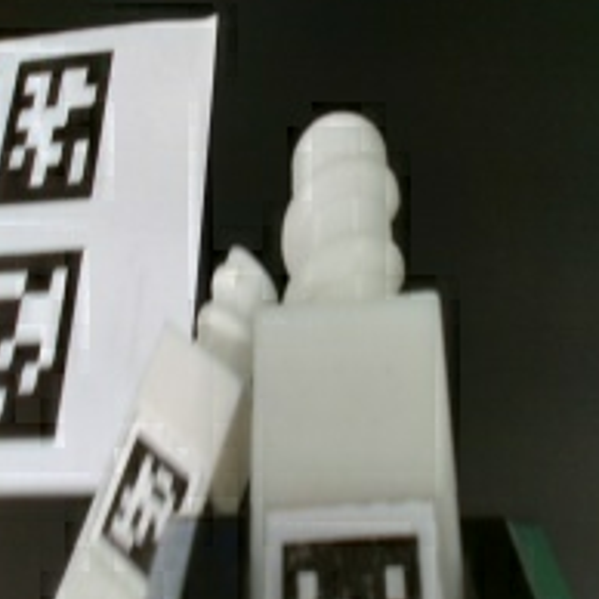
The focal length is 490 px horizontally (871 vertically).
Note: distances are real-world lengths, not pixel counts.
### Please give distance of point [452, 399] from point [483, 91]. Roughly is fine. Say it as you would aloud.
Eight centimetres

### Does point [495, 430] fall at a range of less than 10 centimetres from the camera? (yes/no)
No

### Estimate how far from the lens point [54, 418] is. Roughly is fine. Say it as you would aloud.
Nineteen centimetres

